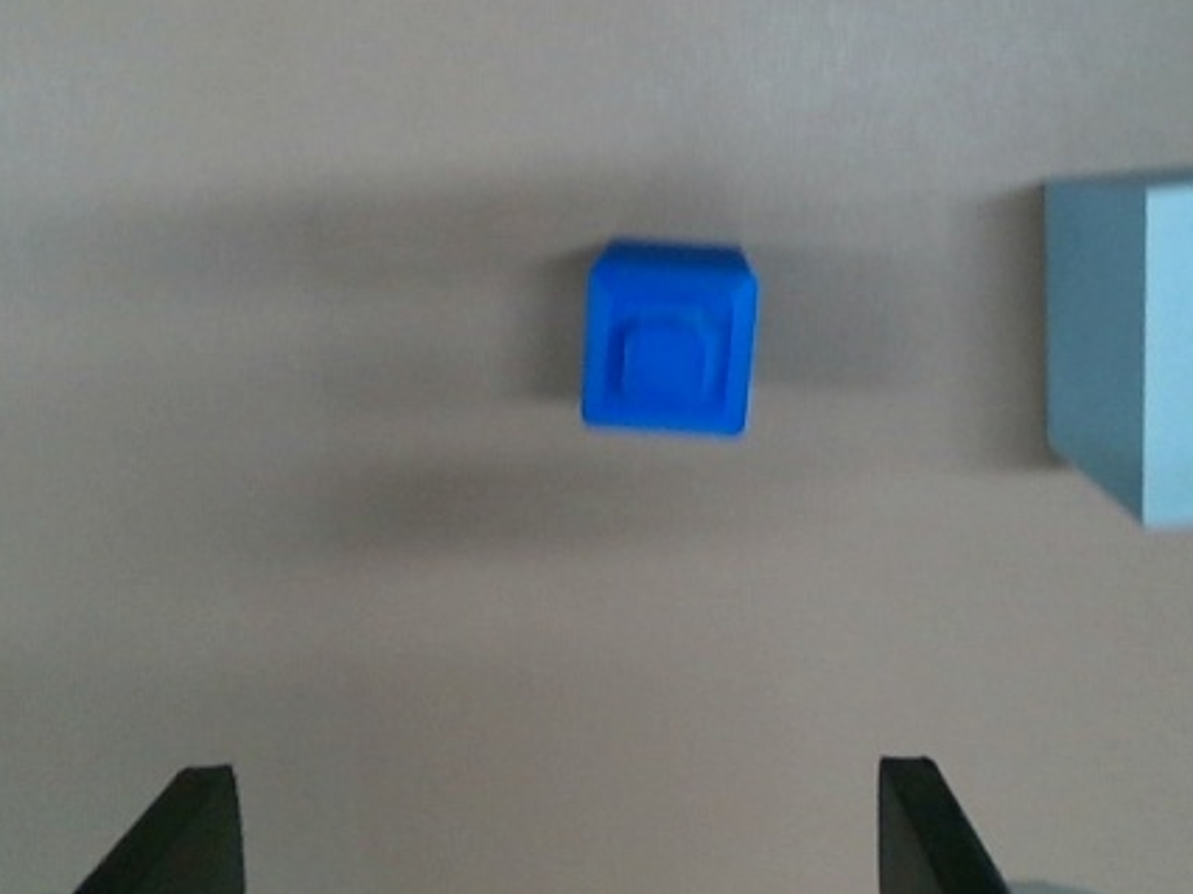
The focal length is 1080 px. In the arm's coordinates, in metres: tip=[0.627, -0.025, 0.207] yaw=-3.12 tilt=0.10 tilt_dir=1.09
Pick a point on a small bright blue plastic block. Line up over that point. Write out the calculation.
Small bright blue plastic block: at (670, 309)
Where the gripper would land: (639, 407)
Error right in the picture ≈ 0.013 m
Error up in the picture ≈ 0.044 m
Picture right, in the arm's axes = (cos(yaw), sin(yaw)) = (cos(-3.12), sin(-3.12)) = (-1.000, -0.022)
Picture up, in the arm's axes = (-sin(yaw), cos(yaw)) = (0.022, -1.000)
Move = error right · picture right + error up · picture up = 0.013 · (-1.000, -0.022) + 0.044 · (0.022, -1.000) = (-0.012, -0.044) m
New position = tip + move = (0.627, -0.025) + (-0.012, -0.044) = (0.615, -0.069) m
Length of the move = √((-0.012)² + (-0.044)²) = 0.046 m
Lined up before the move (within 0.02 m)? 0.046 ≥ 0.02, so no
